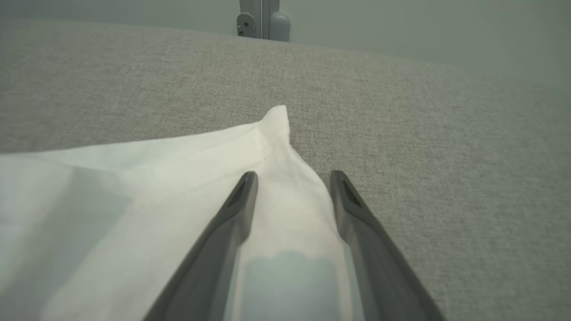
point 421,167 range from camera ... 9.9 centimeters
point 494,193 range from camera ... 9.6 centimeters
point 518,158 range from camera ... 10.7 centimeters
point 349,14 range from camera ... 37.0 centimeters
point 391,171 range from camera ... 9.7 centimeters
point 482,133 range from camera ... 11.4 centimeters
